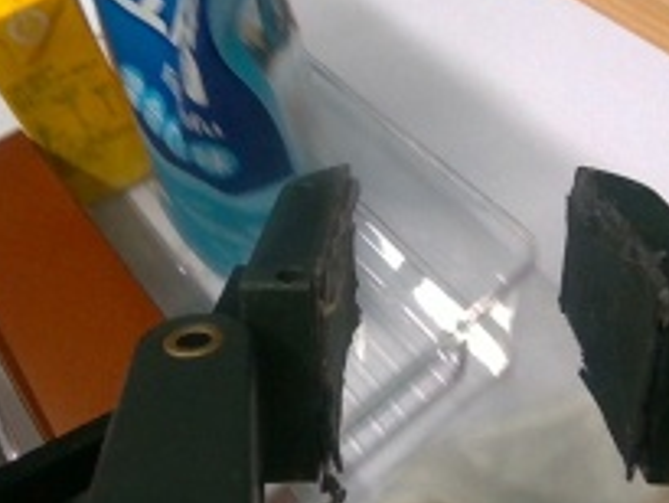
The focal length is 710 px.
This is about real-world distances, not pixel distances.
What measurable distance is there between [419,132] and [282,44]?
0.536 ft

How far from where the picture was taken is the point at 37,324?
0.243 metres

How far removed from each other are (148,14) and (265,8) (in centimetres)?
5.0

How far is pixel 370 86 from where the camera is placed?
14.79 inches

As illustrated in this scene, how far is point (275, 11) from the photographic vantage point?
0.633ft

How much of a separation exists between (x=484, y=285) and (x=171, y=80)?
15.5 centimetres

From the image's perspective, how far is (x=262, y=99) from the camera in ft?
0.624

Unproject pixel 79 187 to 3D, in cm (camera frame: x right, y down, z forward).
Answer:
(-11.4, -2.9, 32.9)

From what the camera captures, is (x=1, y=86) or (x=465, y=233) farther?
(x=465, y=233)

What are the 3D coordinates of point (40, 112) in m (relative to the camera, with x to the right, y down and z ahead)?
(-0.117, -0.056, 0.291)

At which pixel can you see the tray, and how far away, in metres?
(435,279), 0.305 metres

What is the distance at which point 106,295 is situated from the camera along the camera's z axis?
24.7 cm

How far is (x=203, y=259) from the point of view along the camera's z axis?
0.312 meters

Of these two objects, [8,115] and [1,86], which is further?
[8,115]

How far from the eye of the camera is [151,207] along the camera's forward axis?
1.125ft

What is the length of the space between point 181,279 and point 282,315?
0.253m

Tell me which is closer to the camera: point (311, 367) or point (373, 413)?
point (311, 367)

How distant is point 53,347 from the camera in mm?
238
